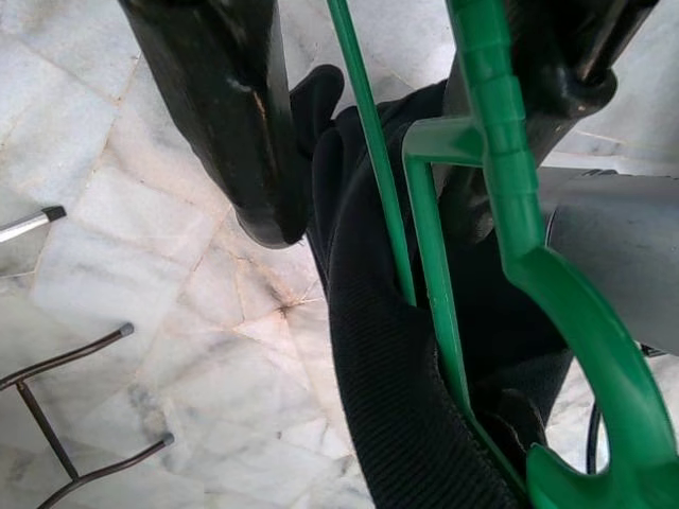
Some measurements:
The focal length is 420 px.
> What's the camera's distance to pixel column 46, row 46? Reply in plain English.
68 centimeters.
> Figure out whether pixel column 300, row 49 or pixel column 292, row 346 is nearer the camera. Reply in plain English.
The nearer one is pixel column 300, row 49.
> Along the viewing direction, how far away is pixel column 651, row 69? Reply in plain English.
Estimated at 73 centimeters.
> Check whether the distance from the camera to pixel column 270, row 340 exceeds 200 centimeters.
no
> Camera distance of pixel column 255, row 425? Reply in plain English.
Approximately 116 centimeters.
